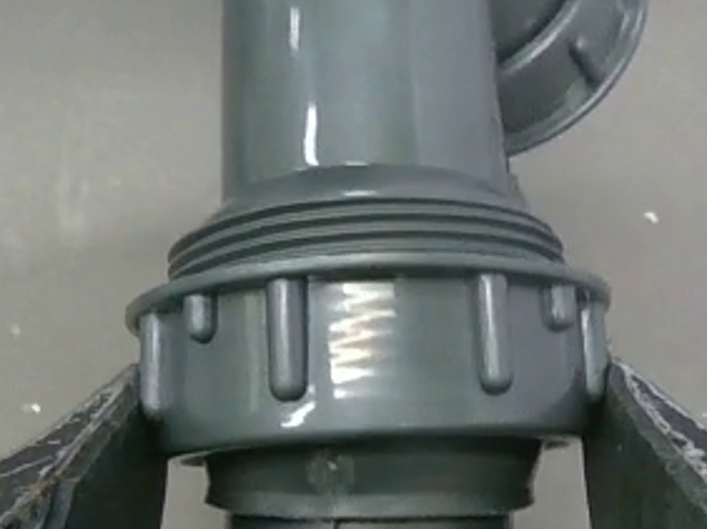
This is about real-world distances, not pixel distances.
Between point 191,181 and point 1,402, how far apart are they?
78mm

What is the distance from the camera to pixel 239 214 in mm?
130

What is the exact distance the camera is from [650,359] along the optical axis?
278mm

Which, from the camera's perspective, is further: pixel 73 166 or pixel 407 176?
pixel 73 166

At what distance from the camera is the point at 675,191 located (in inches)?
12.01

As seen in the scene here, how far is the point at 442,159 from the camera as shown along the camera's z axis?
0.133 metres

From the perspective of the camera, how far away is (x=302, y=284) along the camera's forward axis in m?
0.121

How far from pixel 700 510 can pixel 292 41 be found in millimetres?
82

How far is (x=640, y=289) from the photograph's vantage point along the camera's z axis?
0.944ft

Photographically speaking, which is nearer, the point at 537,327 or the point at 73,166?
the point at 537,327

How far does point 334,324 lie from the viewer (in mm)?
120

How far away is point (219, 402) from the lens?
123 millimetres

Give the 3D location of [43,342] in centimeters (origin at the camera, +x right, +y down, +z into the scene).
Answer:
(-7.8, 2.0, 25.4)

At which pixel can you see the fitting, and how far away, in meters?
(362,18), 0.135 meters

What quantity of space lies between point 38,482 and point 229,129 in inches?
2.54

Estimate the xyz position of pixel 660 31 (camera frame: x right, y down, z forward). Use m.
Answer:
(0.107, -0.081, 0.334)

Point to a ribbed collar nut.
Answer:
(362, 359)

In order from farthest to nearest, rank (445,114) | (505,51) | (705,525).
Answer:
(505,51), (445,114), (705,525)

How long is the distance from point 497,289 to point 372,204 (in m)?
0.019
